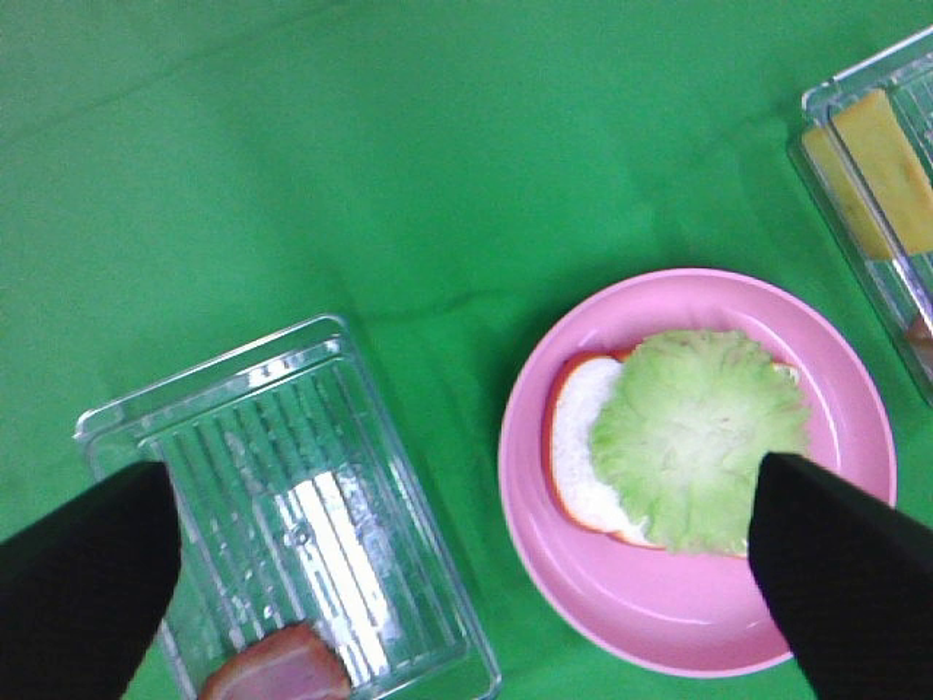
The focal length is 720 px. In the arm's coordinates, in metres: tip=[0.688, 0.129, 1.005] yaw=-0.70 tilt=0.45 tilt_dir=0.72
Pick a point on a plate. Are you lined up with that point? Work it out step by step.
Plate: pixel (672, 613)
Spot straight below the gripper: (415, 419)
Gap right in the image: about 0.137 m
Gap up in the image: about -0.099 m
Image right, in the arm's axes = (cos(yaw), sin(yaw)) = (cos(-0.70), sin(-0.70)) = (0.765, -0.644)
Image up, in the arm's axes = (-sin(yaw), cos(yaw)) = (0.644, 0.765)
Move = gap right * image right + gap up * image up = 0.137 * (0.765, -0.644) + (-0.099) * (0.644, 0.765) = (0.041, -0.164) m
Target = tip + move = (0.688, 0.129) + (0.041, -0.164) = (0.729, -0.035) m
Distance to move = sqrt(0.041^2 + (-0.164)^2) = 0.169 m
Lined up (within 0.02 m)? 0.169 >= 0.02, so no
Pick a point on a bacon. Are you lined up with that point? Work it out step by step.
Bacon: pixel (289, 664)
Spot straight below the gripper: (415, 419)
Gap right in the image: about -0.062 m
Gap up in the image: about -0.122 m
Image right, in the arm's axes = (cos(yaw), sin(yaw)) = (cos(-0.70), sin(-0.70)) = (0.765, -0.644)
Image up, in the arm's axes = (-sin(yaw), cos(yaw)) = (0.644, 0.765)
Move = gap right * image right + gap up * image up = -0.062 * (0.765, -0.644) + (-0.122) * (0.644, 0.765) = (-0.126, -0.053) m
Target = tip + move = (0.688, 0.129) + (-0.126, -0.053) = (0.562, 0.076) m
Distance to move = sqrt((-0.126)^2 + (-0.053)^2) = 0.137 m
Lined up (within 0.02 m)? 0.137 >= 0.02, so no
